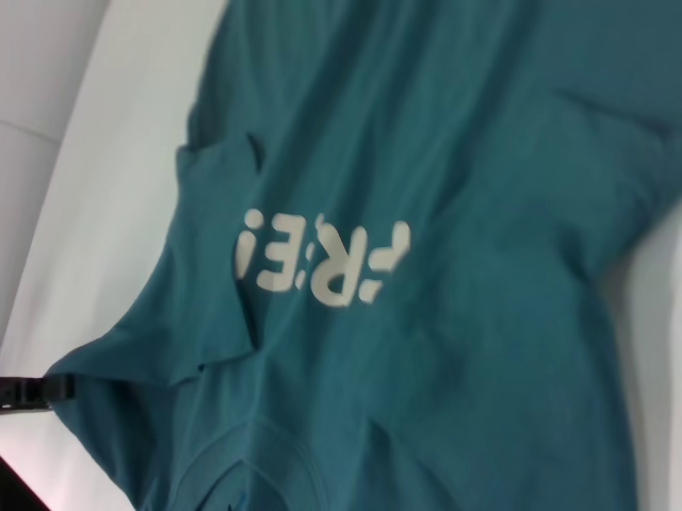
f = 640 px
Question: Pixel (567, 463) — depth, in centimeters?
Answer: roughly 27.6 centimeters

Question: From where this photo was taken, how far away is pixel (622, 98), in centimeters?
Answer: roughly 29.9 centimeters

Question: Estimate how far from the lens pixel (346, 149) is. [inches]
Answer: roughly 16.7 inches

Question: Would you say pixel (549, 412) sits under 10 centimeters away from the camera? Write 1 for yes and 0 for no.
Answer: 0

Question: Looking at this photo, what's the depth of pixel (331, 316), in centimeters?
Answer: roughly 40.0 centimeters

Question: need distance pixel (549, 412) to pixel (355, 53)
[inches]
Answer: roughly 11.0 inches

